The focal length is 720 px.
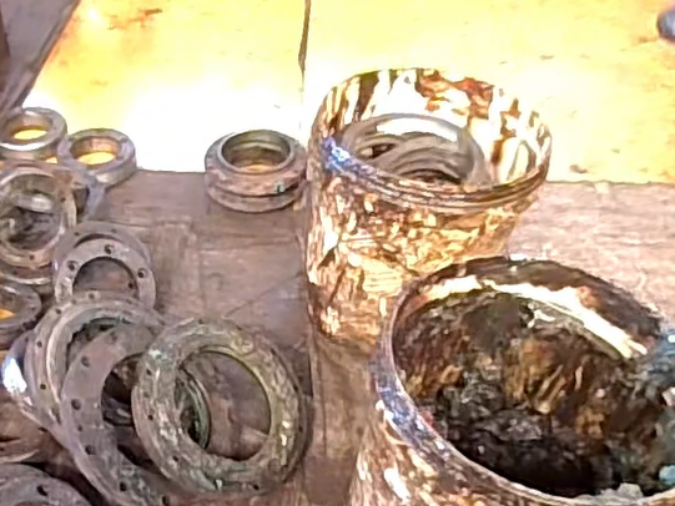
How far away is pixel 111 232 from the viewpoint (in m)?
1.14

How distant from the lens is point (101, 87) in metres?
1.58

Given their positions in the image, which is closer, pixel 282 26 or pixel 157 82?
pixel 157 82

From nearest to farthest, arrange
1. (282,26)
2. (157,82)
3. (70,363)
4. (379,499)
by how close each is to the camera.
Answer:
(379,499) → (70,363) → (157,82) → (282,26)

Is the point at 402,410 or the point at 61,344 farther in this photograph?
the point at 61,344

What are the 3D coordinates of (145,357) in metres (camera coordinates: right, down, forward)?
(-0.245, 0.132, 0.881)

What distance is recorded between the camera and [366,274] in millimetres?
1011

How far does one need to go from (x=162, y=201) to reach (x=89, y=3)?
772mm

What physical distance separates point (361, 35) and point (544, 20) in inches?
16.47

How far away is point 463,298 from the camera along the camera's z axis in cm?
84.4

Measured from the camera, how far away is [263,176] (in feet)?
4.29

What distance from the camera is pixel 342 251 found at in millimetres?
1010

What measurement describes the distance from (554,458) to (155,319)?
0.53 meters

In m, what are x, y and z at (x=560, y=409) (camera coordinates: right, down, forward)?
(0.253, 0.188, 0.904)

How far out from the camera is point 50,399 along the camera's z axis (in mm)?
828

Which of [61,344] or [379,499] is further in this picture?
[61,344]

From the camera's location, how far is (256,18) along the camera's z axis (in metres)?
1.82

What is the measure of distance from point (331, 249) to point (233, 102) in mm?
674

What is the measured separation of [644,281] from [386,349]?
2.373 feet

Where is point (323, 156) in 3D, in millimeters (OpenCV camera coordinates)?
(-25, -120, 954)

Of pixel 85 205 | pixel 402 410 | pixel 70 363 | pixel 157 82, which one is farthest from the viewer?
pixel 157 82

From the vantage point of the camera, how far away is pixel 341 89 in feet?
3.50

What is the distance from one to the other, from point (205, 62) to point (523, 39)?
2.368 ft
